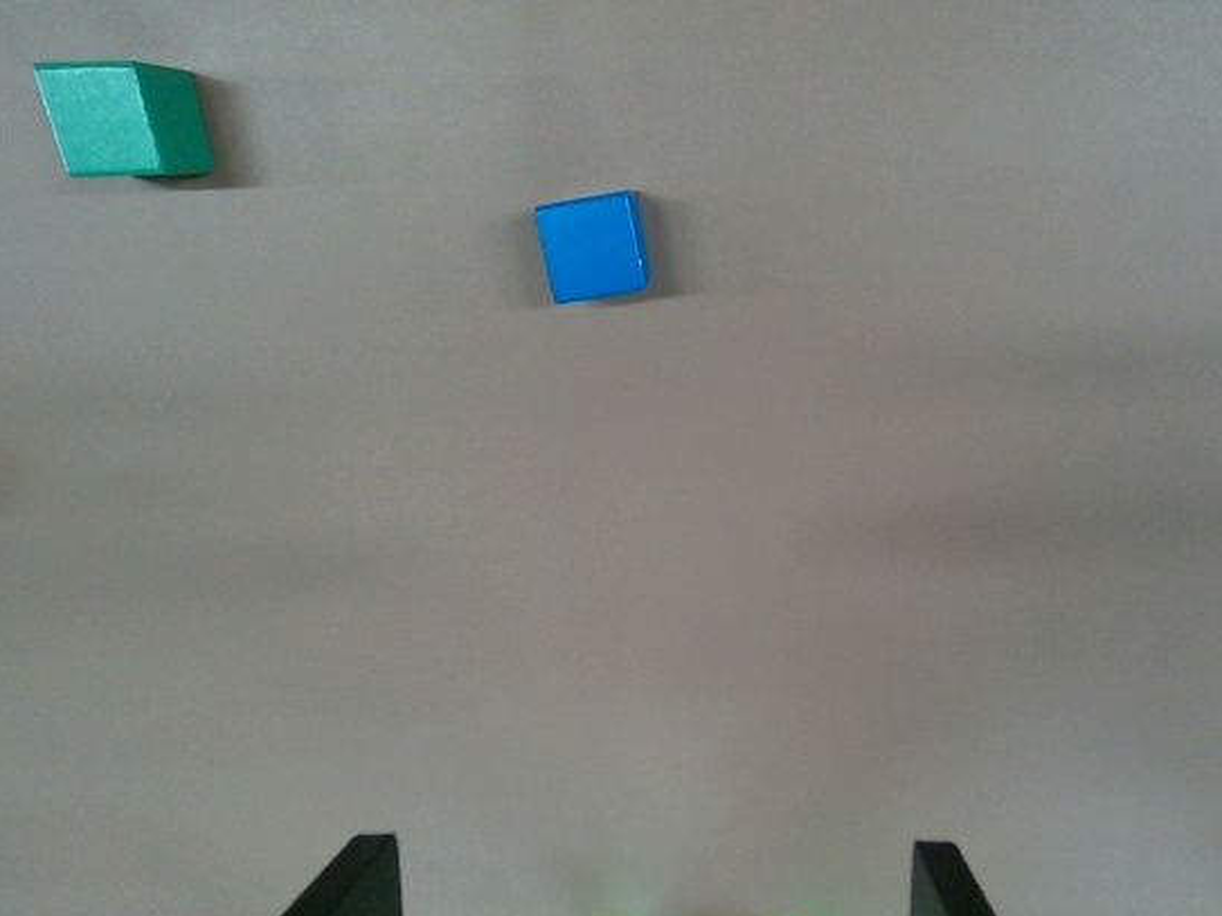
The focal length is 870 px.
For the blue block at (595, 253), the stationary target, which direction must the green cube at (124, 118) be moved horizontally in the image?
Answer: Right.
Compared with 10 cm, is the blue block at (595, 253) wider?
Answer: No.
